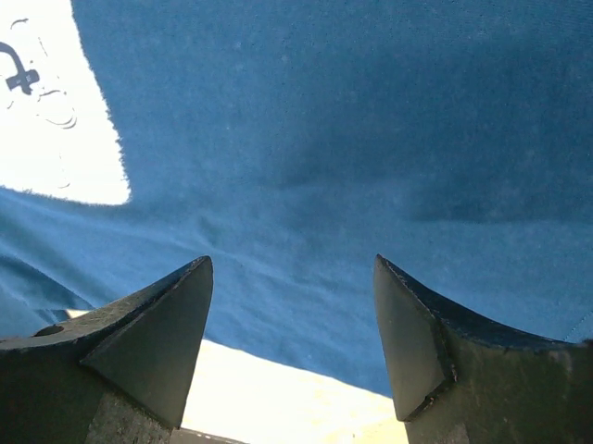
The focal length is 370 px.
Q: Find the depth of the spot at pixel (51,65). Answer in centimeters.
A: 16.4
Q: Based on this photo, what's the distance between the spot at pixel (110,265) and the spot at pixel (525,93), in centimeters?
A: 25.3
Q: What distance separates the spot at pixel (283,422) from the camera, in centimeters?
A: 33.2
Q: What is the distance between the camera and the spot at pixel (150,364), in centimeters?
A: 9.0
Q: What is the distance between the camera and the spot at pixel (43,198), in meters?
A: 0.222
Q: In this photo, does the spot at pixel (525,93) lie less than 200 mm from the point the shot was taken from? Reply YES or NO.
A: YES
